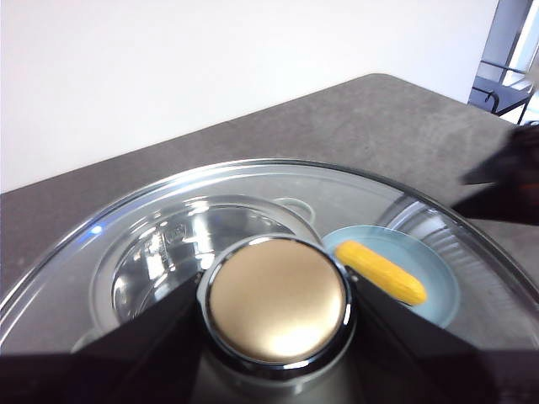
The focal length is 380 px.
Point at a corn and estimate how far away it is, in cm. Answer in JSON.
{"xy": [379, 271], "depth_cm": 52.7}
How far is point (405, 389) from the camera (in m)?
0.081
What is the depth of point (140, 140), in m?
0.834
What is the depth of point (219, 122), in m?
0.929
